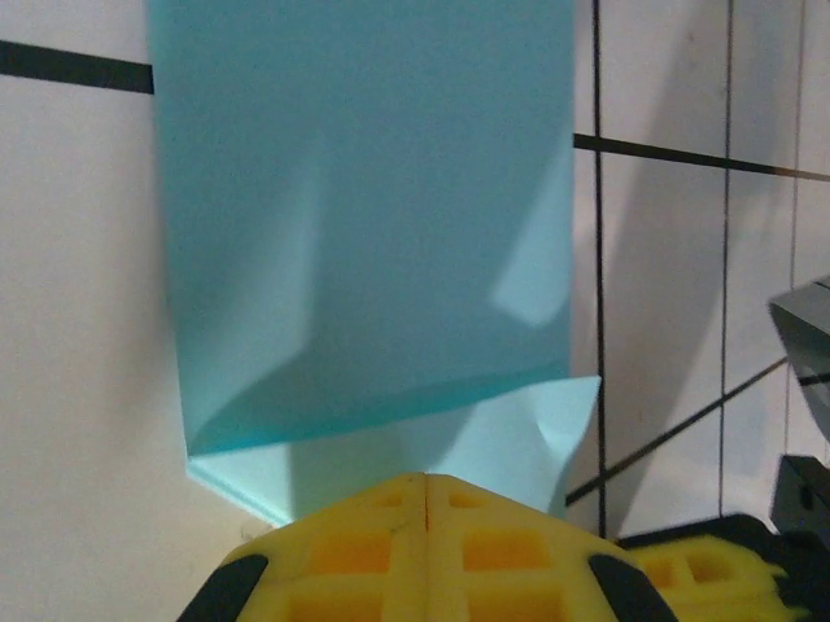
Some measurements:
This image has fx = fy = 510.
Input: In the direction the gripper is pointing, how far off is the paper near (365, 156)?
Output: Around 1.1 inches to go.
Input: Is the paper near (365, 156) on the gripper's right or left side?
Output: left
